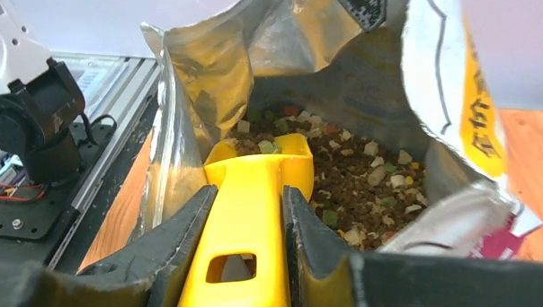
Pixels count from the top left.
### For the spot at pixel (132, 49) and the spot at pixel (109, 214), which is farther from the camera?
spot at pixel (132, 49)

